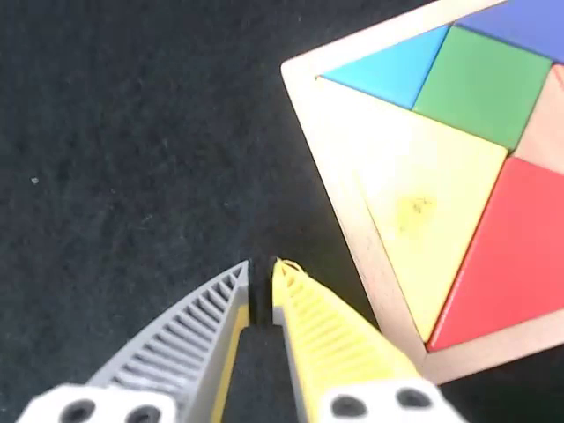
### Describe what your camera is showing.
Your two gripper fingers are over a dark surface beside a wooden-framed puzzle of brightly colored geometric pieces, which is partly cut off by the edge of the view.

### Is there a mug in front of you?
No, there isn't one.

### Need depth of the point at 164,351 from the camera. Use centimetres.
9.0

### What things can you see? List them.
Colorful block puzzle, wooden frame, gripper fingers, black surface

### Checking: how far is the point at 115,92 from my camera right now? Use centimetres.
16.3

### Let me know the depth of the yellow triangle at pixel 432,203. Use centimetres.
13.7

